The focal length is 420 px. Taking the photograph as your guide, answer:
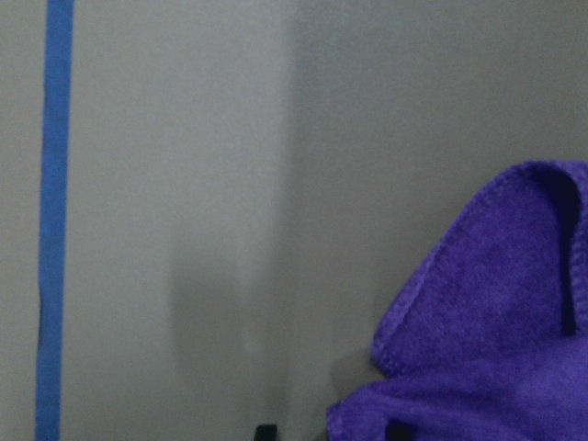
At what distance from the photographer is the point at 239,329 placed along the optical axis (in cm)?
15.6

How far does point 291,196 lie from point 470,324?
7.7cm

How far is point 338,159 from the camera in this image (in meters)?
0.149

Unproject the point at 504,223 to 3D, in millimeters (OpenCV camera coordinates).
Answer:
(72, 2, 145)

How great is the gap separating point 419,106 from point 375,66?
20mm

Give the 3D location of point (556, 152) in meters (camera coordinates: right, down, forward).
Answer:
(0.089, -0.023, 0.145)

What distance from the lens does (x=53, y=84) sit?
15.2 cm

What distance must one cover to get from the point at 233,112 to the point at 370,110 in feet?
0.157

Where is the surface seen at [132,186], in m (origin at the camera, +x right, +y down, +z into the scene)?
(-0.059, -0.012, 0.154)

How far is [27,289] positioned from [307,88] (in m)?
0.127

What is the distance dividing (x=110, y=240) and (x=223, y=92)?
0.222 feet

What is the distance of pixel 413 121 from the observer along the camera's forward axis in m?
0.147

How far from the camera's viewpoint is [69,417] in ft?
0.531

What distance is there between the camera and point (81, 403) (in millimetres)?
161

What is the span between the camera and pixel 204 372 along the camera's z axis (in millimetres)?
158

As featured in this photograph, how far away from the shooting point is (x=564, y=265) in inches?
5.73

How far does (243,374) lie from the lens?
0.157 meters

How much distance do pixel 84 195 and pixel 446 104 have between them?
0.435ft
